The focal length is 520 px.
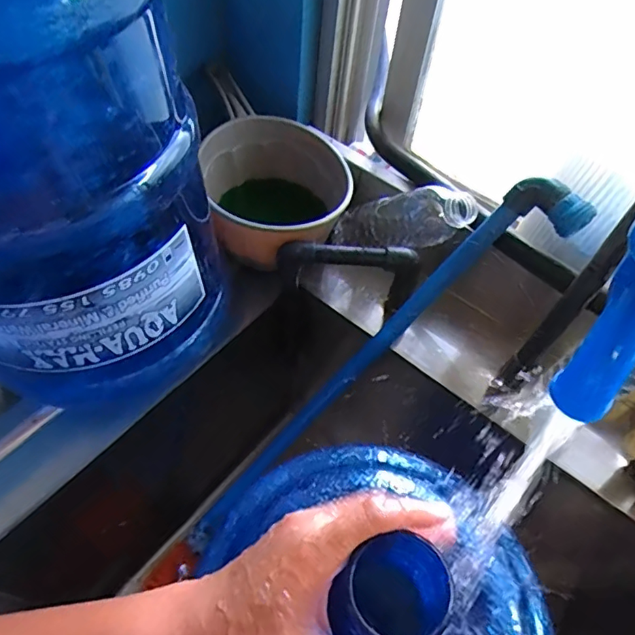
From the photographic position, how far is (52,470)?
0.492m

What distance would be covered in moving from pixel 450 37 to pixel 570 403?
1.807 feet

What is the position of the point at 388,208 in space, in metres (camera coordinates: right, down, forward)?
(0.079, -0.121, 0.571)

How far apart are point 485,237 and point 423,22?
273 mm

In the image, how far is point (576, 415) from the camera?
0.598 feet

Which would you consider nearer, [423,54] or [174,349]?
[174,349]

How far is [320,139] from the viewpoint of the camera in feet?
1.989

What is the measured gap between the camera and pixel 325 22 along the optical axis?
56.9cm

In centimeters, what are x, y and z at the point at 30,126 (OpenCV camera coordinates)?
(-15.2, -10.1, 27.4)

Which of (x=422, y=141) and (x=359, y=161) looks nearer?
(x=359, y=161)

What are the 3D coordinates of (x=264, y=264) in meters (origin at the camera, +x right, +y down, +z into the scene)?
(-0.059, -0.060, 0.578)

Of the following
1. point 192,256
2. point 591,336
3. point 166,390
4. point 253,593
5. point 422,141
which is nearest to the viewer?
point 591,336

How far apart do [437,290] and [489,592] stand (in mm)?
272

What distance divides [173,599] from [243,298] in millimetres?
330

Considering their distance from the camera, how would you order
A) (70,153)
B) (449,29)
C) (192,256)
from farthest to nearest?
(449,29)
(192,256)
(70,153)

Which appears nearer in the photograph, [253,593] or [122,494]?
[253,593]

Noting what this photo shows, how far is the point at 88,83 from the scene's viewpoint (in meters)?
0.284

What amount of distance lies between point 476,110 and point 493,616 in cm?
58.2

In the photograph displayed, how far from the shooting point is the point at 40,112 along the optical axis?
10.59 inches

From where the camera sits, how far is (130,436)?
509mm

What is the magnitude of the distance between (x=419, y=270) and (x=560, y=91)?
32.1 centimetres

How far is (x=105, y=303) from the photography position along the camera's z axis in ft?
1.267

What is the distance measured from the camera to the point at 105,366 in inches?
17.11
